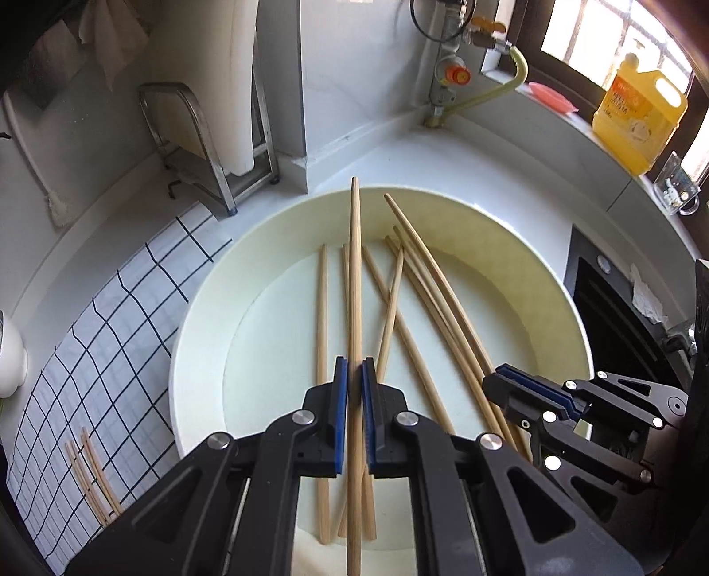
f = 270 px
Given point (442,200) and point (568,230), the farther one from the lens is point (568,230).
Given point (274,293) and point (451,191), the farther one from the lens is point (451,191).
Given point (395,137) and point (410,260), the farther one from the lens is point (395,137).
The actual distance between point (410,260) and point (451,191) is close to 17 cm.
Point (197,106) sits 16 cm from the camera.
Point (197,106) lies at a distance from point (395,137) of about 31 cm.
